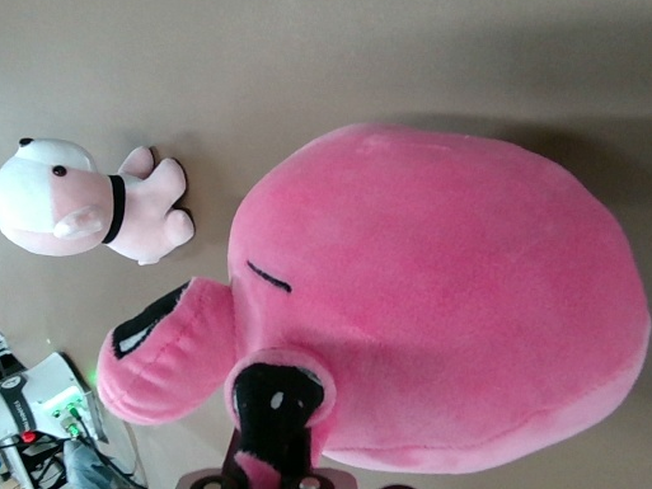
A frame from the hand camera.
Prompt: Estimate depth: the spot at (290, 267). Measure in inches.
Response: Maybe 6.3 inches.

Prompt: please estimate depth for the spot at (385, 342)
Measure in inches.
Response: About 6.0 inches.

Prompt: How far do you reckon the spot at (493, 92) is from the spot at (153, 324)? Measure in inches.
Response: Best guess: 9.1 inches.

Prompt: distance the spot at (290, 267) and the spot at (228, 193)
Measure in inches.
Response: Best guess: 13.4 inches.

Prompt: Give the 3D distance separating the spot at (155, 283) and the spot at (385, 342). Measure in inches.
Response: Straight line: 22.4 inches.

Prompt: Depth to the spot at (228, 193), please. Measure in inches.
Response: 19.1 inches, roughly.

